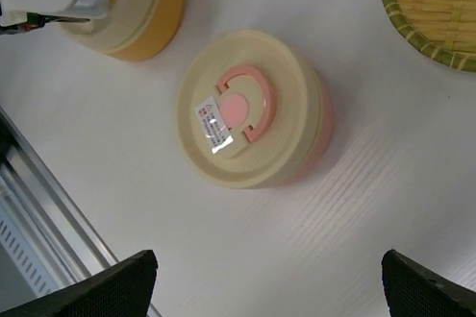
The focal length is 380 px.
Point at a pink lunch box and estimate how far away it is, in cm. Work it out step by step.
Position in the image: (257, 151)
Endpoints: (202, 172), (300, 58)
Size in the image = √((300 − 202)² + (172 − 58)²) = 150 px
True size ≈ 11.1 cm
Distance = focal length × true size ÷ size in the image = 380 × 11.1 ÷ 150 = 28.1 cm
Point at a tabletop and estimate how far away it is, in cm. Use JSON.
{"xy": [430, 194], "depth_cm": 28.7}
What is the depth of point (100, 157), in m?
0.421
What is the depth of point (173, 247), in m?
0.385
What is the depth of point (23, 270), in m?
0.476
